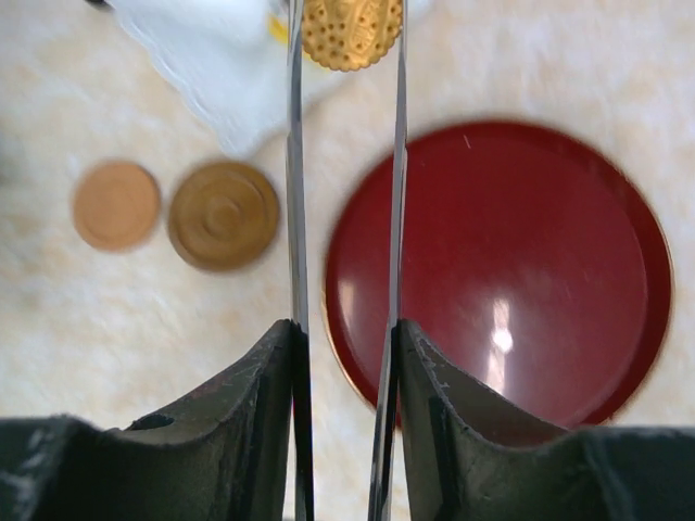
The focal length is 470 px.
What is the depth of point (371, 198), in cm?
43.8
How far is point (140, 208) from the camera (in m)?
0.454
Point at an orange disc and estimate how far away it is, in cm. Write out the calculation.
Pixel: (115, 203)
Opposite edges: (116, 161), (116, 251)
Size in the image = 251 - 161 = 90 px
True size: about 8.9 cm
Distance = focal length * true size / size in the image = 470 * 8.9 / 90 = 46.5 cm
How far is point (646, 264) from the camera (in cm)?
41.8
